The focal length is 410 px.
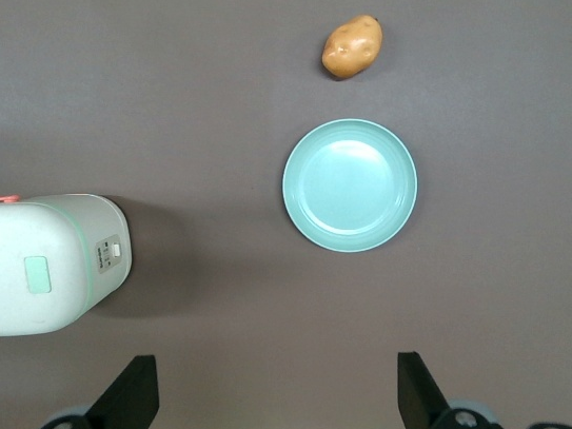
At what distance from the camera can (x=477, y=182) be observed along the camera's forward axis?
60.4 centimetres

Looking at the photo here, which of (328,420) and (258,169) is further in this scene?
(328,420)

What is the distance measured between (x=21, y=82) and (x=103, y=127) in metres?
0.142

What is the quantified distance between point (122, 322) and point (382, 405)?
45.3 cm

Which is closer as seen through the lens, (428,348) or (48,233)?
(48,233)

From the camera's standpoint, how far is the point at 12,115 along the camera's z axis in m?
0.646

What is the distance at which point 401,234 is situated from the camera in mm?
625

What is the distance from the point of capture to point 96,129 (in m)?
0.638

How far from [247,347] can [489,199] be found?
45.2 centimetres

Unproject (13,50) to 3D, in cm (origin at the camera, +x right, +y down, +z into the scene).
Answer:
(-41.4, -25.0, 63.1)

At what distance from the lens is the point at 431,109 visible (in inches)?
23.35

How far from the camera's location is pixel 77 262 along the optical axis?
50.4cm

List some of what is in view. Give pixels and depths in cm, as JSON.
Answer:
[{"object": "rice cooker", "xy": [39, 268], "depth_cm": 48.7}, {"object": "plate", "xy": [351, 186], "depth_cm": 61.0}]

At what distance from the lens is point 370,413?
0.674 metres

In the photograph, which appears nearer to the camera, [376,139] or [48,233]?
[48,233]

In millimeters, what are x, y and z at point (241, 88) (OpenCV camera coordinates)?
(-66, -190, 611)

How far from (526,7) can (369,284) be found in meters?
0.470

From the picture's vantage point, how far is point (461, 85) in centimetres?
58.5
